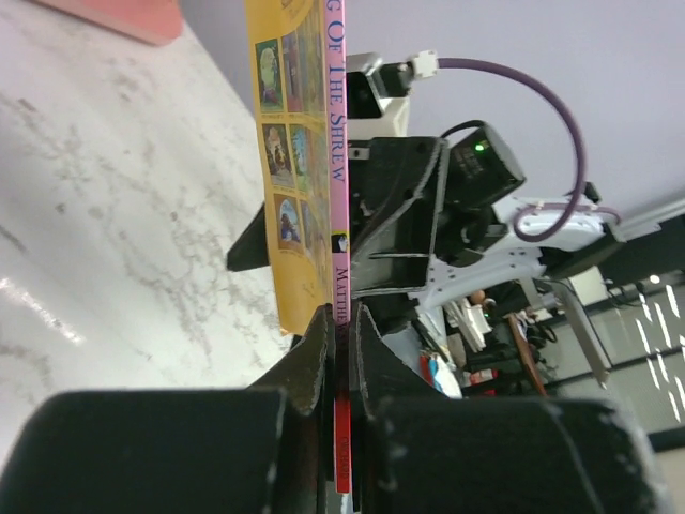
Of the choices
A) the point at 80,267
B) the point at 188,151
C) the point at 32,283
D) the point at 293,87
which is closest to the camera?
the point at 293,87

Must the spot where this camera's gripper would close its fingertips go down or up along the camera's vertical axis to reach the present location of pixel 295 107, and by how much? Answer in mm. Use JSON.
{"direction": "up", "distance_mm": 74}

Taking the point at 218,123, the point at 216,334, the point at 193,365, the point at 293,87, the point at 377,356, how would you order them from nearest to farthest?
1. the point at 377,356
2. the point at 293,87
3. the point at 193,365
4. the point at 216,334
5. the point at 218,123

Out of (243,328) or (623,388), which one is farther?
(623,388)

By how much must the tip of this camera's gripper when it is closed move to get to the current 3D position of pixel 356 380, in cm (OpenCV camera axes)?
(0.3, 0.5, -6.9)

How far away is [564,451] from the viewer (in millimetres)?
31

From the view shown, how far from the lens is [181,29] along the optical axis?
0.609 m

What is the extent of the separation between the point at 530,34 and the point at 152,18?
58.4 cm

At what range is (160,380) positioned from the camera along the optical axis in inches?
14.65

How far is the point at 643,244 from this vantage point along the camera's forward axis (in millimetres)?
977

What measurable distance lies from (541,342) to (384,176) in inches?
186.74

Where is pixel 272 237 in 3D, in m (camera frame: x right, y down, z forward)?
(-0.038, -0.011, 0.210)

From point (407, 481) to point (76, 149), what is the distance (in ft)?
1.522

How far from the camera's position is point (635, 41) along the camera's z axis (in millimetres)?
681

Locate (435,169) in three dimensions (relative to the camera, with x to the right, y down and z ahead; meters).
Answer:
(0.056, -0.058, 0.275)

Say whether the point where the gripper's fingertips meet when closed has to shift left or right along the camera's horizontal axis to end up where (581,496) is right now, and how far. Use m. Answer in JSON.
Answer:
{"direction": "right", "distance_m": 0.018}

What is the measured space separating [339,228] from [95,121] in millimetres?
427

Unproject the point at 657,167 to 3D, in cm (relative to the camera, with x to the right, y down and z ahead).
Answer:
(59.8, -17.6, 80.4)

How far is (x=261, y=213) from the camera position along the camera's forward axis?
30.1 centimetres

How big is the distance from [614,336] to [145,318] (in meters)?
4.828

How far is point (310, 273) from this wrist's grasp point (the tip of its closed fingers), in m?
0.041

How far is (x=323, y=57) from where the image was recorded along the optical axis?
0.337 ft

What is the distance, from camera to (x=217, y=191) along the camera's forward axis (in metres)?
0.569

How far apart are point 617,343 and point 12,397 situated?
4.906m

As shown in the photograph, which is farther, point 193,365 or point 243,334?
point 243,334

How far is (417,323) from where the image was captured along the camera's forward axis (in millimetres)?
1064

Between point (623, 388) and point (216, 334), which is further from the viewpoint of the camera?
point (623, 388)
